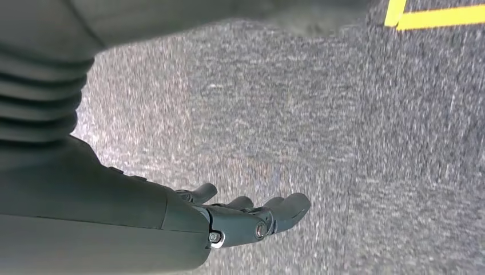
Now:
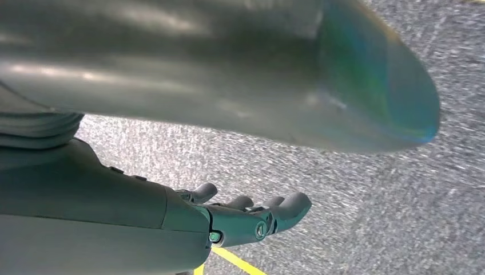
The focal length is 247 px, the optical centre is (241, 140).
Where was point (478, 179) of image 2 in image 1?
out of view
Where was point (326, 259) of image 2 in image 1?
out of view
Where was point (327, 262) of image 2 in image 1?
out of view
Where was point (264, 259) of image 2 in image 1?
out of view
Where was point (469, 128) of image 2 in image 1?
out of view
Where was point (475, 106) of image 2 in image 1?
out of view
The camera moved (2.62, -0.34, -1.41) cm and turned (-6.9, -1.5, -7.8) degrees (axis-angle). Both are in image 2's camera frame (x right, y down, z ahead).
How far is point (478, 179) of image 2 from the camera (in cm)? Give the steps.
Match in image 1: out of view, so can't triangulate
Estimated depth: about 29.8 cm
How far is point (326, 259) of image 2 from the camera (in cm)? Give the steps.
Match in image 1: out of view, so can't triangulate
Estimated depth: about 42.0 cm
